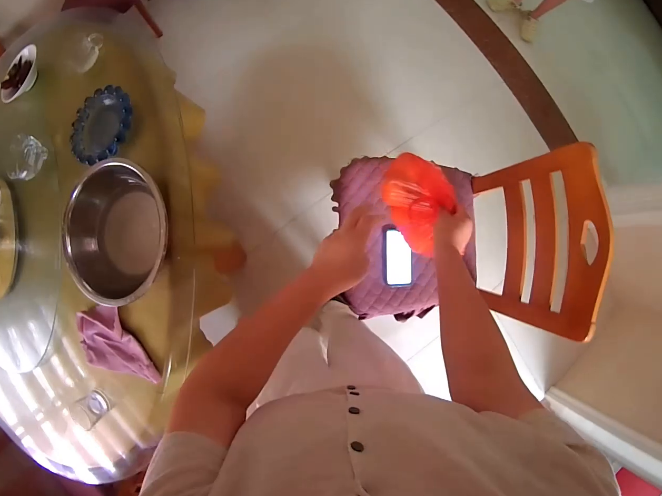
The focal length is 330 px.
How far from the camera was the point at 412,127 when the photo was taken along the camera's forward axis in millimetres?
1203

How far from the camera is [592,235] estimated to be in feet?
1.66

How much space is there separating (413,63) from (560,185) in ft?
2.94

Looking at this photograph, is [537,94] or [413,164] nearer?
[413,164]

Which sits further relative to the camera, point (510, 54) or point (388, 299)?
point (510, 54)

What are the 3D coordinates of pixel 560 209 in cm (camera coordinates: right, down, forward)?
(51.0, -8.2, 58.9)

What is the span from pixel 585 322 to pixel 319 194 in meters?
1.03

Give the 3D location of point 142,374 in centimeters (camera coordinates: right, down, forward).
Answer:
(-41.5, 27.2, 57.7)

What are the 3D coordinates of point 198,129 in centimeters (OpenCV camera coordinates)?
(-36.9, -31.7, 79.4)

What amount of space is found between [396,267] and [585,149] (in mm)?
579

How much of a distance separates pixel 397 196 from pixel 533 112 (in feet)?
4.17

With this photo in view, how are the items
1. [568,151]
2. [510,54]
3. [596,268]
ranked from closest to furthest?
[596,268], [568,151], [510,54]

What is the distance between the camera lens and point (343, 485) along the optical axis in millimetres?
197

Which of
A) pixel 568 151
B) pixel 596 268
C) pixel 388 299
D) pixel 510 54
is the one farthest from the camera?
pixel 510 54

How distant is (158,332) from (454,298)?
0.56 metres

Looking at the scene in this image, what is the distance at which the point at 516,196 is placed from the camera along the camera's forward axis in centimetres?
73.9

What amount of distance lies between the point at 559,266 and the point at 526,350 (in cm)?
93.2

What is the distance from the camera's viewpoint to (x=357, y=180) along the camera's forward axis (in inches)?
35.32

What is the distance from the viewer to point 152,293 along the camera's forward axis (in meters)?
0.58

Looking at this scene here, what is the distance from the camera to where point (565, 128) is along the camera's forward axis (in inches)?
51.57

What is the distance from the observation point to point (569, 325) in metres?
0.54

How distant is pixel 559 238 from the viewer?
598 millimetres

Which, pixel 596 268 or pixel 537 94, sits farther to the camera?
pixel 537 94
